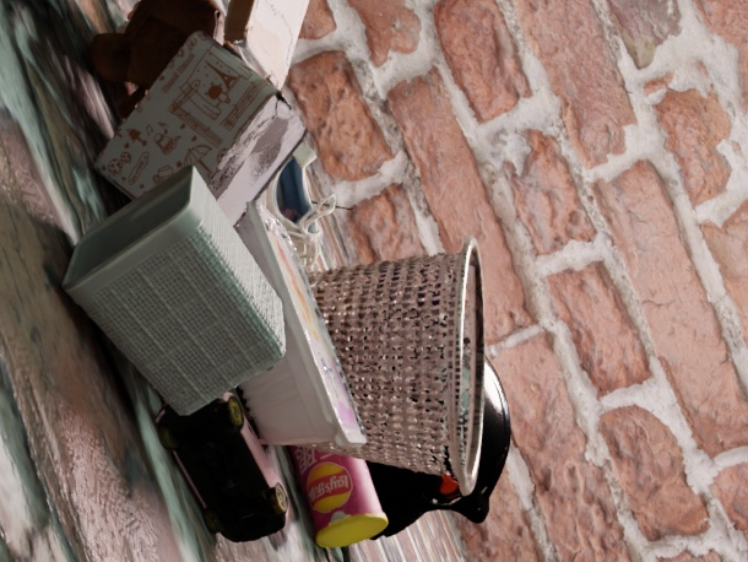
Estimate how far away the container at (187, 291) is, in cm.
67.2
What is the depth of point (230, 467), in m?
0.71
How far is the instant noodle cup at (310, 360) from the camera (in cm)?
78.3
